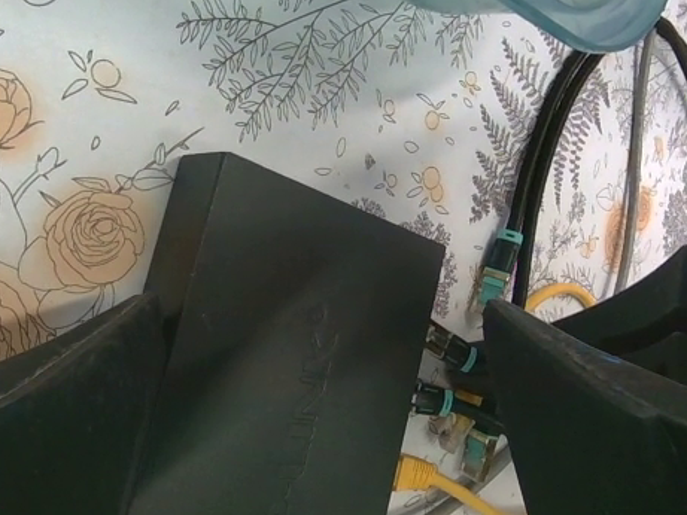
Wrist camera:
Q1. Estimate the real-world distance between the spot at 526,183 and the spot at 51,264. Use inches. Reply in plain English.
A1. The real-world distance between the spot at 526,183 and the spot at 51,264 is approximately 8.5 in.

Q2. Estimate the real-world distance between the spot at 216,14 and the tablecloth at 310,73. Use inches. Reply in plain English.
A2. The real-world distance between the spot at 216,14 and the tablecloth at 310,73 is approximately 1.5 in.

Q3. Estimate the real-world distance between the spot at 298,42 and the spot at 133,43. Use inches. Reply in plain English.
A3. The real-world distance between the spot at 298,42 and the spot at 133,43 is approximately 2.3 in.

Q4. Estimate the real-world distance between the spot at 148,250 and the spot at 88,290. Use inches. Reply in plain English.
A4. The real-world distance between the spot at 148,250 and the spot at 88,290 is approximately 0.8 in.

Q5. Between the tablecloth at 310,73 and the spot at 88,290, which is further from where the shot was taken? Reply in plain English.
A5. Given the spot at 88,290 and the tablecloth at 310,73, the farther one from the lens is the tablecloth at 310,73.

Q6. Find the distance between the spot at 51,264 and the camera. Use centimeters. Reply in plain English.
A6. The z-distance from the camera to the spot at 51,264 is 14.7 cm.

